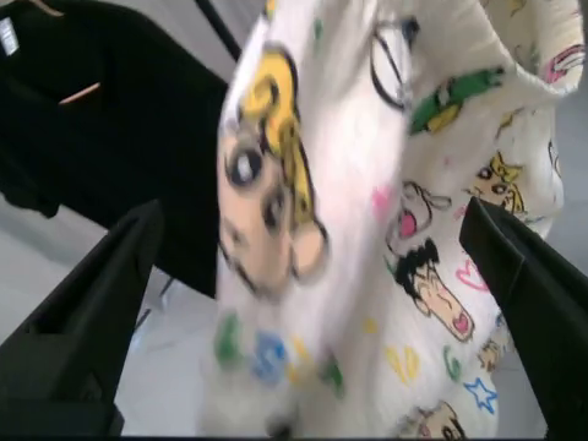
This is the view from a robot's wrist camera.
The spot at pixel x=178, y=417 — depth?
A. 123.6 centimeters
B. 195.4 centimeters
A.

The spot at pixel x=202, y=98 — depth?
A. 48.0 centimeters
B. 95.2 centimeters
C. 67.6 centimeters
A.

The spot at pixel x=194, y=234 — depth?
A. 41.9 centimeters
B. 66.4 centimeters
B.

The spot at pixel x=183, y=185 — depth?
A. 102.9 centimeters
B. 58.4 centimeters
B.

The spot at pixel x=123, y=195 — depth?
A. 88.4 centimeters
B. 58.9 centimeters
B.

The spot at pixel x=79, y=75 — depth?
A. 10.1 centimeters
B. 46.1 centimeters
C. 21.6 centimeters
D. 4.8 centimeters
B.

